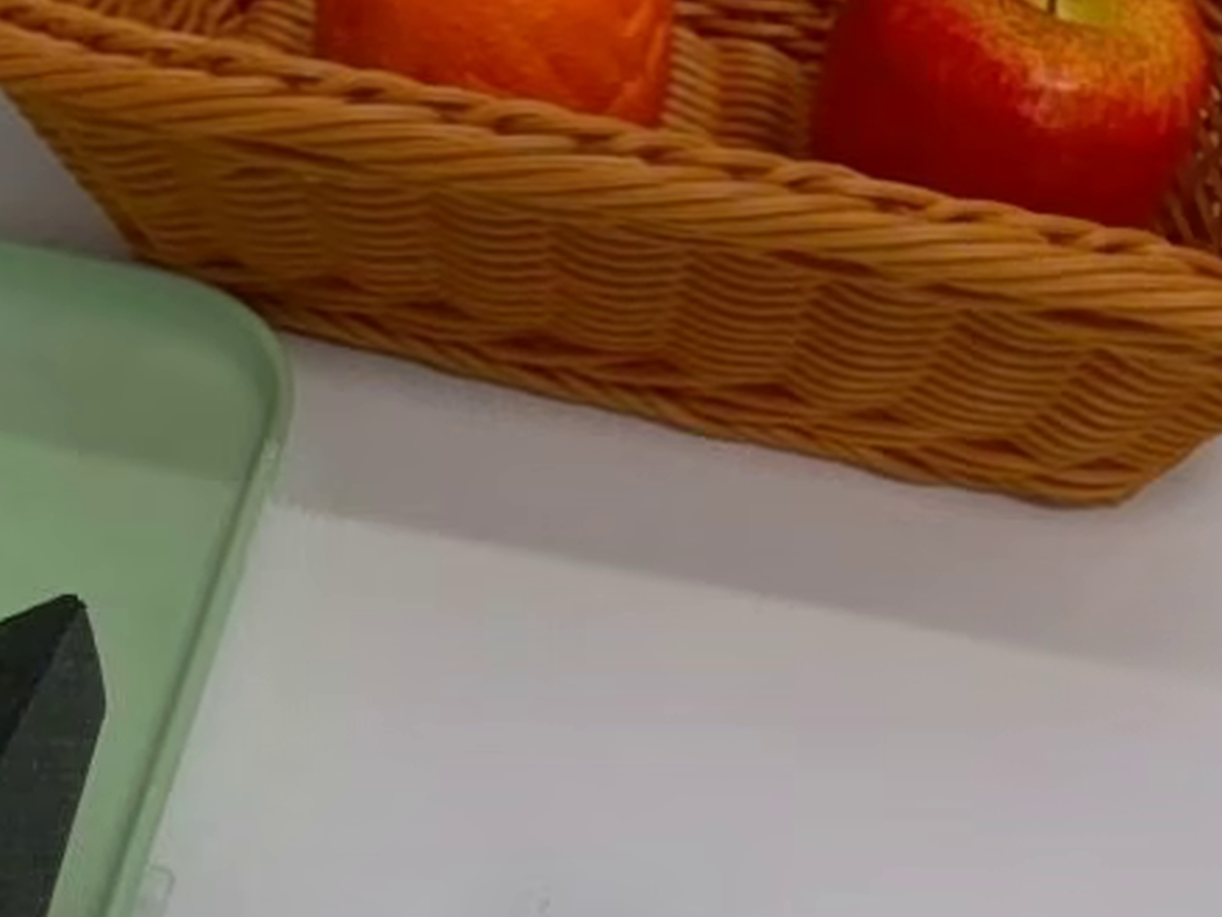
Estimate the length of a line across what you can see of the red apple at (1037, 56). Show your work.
Actual span ~ 7.3 cm
Opposite edges: (844, 8), (1205, 99)
Apparent span = sqrt((1205 - 844)**2 + (99 - 8)**2) = 372 px
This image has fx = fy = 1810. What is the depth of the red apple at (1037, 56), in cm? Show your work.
Distance = focal length * actual span / apparent span = 1810 * 7.3 / 372 = 35.5 cm
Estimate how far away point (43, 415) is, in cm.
35.4
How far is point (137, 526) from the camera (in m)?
0.34
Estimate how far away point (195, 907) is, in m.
0.30
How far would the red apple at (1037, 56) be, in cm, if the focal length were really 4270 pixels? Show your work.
Distance = focal length * actual span / apparent span = 4270 * 7.3 / 372 = 83.8 cm
